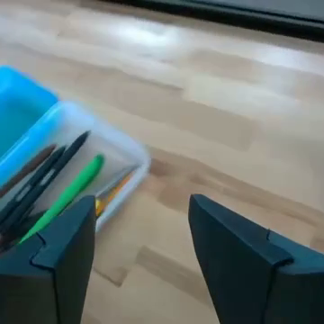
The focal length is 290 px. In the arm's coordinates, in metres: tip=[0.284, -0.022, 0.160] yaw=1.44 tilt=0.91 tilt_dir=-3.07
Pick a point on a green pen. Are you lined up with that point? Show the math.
Green pen: at (70, 191)
Going straight down, the gripper lands at: (183, 279)
Offset right in the image ≈ -0.103 m
Offset up in the image ≈ 0.084 m
Image right, in the arm's axes = (cos(yaw), sin(yaw)) = (cos(1.44), sin(1.44)) = (0.130, 0.991)
Image up, in the arm's axes = (-sin(yaw), cos(yaw)) = (-0.991, 0.130)
Move = offset right × image right + offset up × image up = -0.103 × (0.130, 0.991) + 0.084 × (-0.991, 0.130) = (-0.097, -0.091) m
Target = tip + move = (0.284, -0.022) + (-0.097, -0.091) = (0.187, -0.113) m
Length of the move = √((-0.097)² + (-0.091)²) = 0.133 m
Lined up (within 0.02 m)? 0.133 ≥ 0.02, so no
